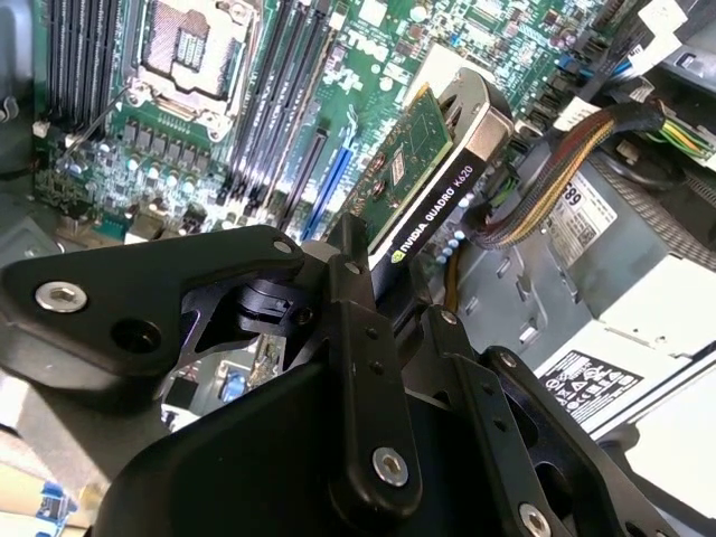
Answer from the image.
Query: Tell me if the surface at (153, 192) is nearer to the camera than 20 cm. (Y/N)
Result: N.
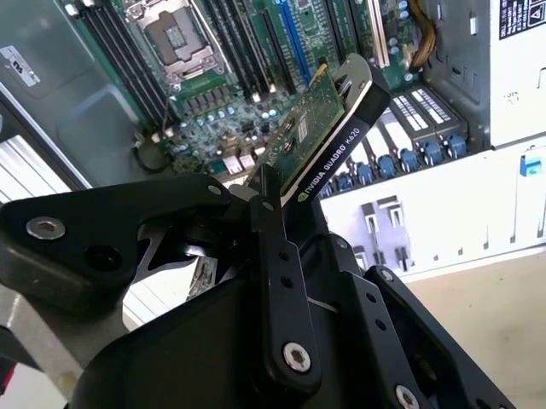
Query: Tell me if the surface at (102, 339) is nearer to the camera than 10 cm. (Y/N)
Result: Y.
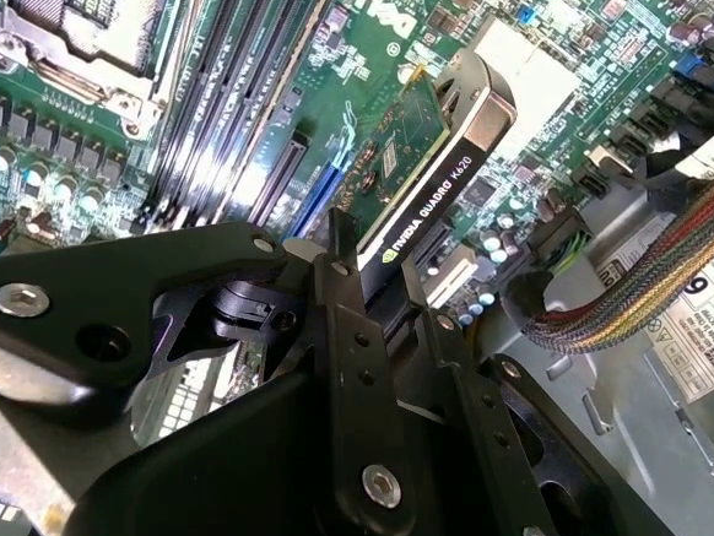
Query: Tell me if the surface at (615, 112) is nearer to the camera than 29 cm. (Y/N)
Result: Y.
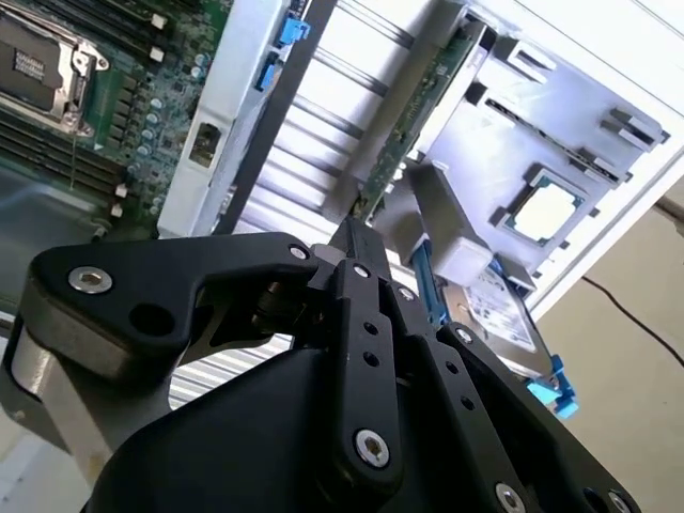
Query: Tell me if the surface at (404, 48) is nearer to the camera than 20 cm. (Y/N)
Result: N.
